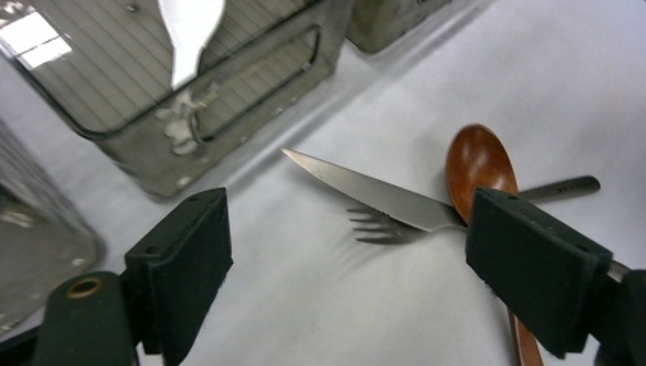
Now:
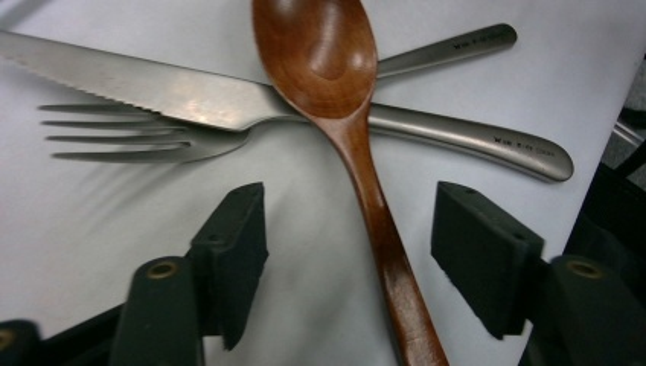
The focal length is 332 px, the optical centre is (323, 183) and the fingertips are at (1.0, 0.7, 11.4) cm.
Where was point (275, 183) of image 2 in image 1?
[443, 266]
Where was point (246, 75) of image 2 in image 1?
[438, 198]
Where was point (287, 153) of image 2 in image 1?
[451, 247]
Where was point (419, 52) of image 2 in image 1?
[535, 191]
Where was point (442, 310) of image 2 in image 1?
out of view
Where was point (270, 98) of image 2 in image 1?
[449, 214]
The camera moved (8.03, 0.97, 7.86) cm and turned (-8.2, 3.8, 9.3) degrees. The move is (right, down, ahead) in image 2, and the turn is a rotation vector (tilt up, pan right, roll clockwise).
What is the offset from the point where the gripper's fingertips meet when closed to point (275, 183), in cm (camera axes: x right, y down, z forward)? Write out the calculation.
In image 1: (443, 266)
Lens distortion: small
Corrected for the turn = (443, 266) rotated by (8.2, -3.8, -9.3) degrees = (424, 198)
Shift in x = 424 - 275 = 149 px
Pixels from centre = 424 - 323 = 101 px
Depth = (focal length * move right - pixels from centre * move ahead) / shift = (332 * 8.03 - 101 * 7.86) / 149 = (2665.96 - 793.86) / 149 = 1872.1 / 149 = 12.6 cm
Right of the camera = (x - centre x) * depth / focal length = (275 - 323) * 12.6 / 332 = -1.8 cm
Down from the camera = (y - centre y) * depth / focal length = (183 - 183) * 12.6 / 332 = 0.0 cm
From the fingertips = (right, down, depth) - fingertips = (-1.8, 0.0, 12.6) - (1.0, 0.7, 11.4) = (-2.8, -0.7, 1.2) cm
Is that point where the fingertips would close? maybe
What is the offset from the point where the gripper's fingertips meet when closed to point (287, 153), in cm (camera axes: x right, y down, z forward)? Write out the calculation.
In image 1: (451, 247)
Lens distortion: small
Corrected for the turn = (451, 247) rotated by (8.2, -3.8, -9.3) degrees = (429, 179)
Shift in x = 429 - 287 = 142 px
Pixels from centre = 429 - 323 = 106 px
Depth = (focal length * move right - pixels from centre * move ahead) / shift = (332 * 8.03 - 106 * 7.86) / 142 = (2665.96 - 833.16) / 142 = 1832.8 / 142 = 12.9 cm
Right of the camera = (x - centre x) * depth / focal length = (287 - 323) * 12.9 / 332 = -1.4 cm
Down from the camera = (y - centre y) * depth / focal length = (153 - 183) * 12.9 / 332 = -1.2 cm
From the fingertips = (right, down, depth) - fingertips = (-1.4, -1.2, 12.9) - (1.0, 0.7, 11.4) = (-2.4, -1.9, 1.5) cm
Is that point where the fingertips would close? no
